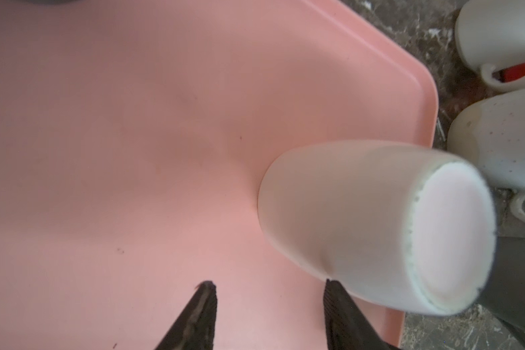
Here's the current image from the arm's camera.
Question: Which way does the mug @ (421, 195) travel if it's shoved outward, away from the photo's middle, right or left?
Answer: Right.

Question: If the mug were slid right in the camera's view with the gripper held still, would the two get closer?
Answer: No.

